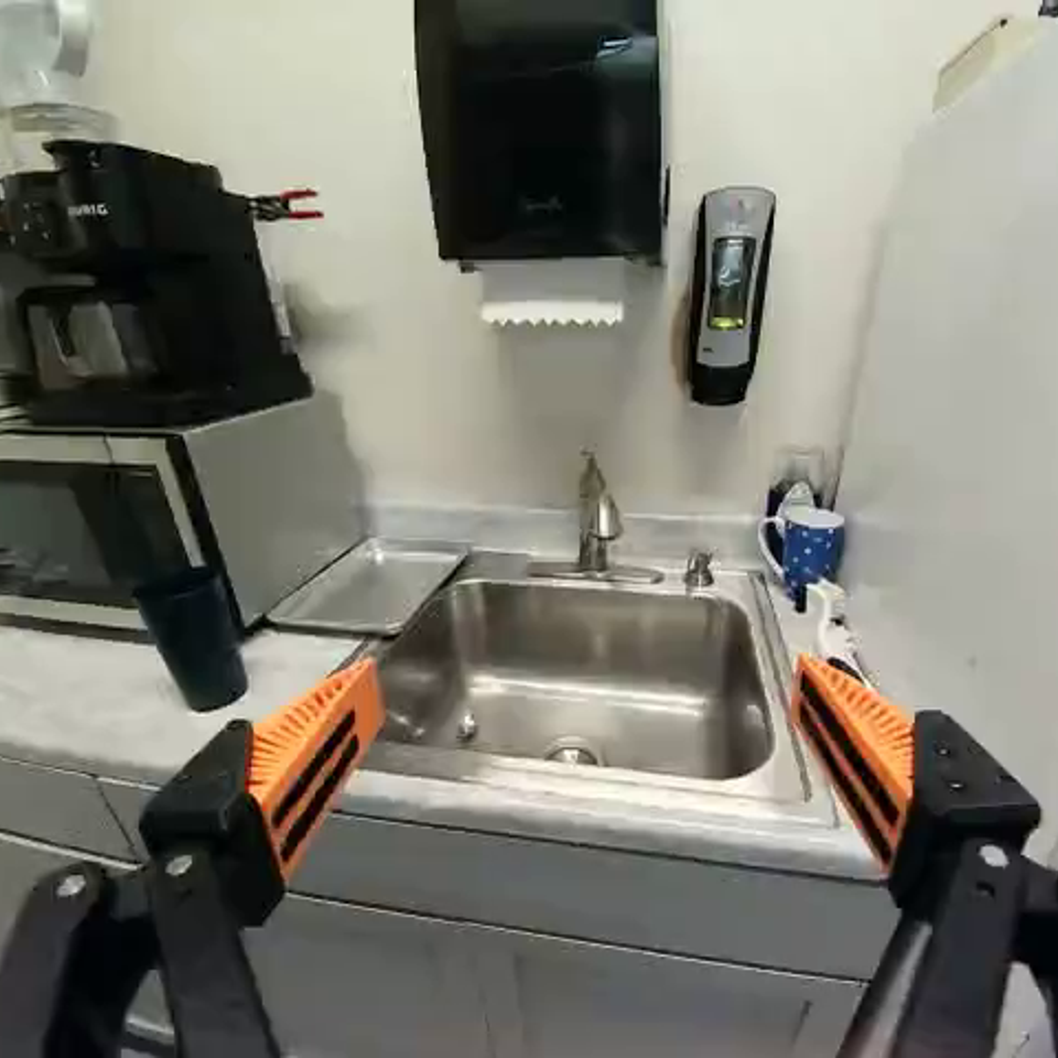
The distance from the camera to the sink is 96.2 centimeters.
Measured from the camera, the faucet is 72.4 centimeters away.
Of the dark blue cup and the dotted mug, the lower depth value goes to the dark blue cup.
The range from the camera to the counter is 72.0 centimeters.
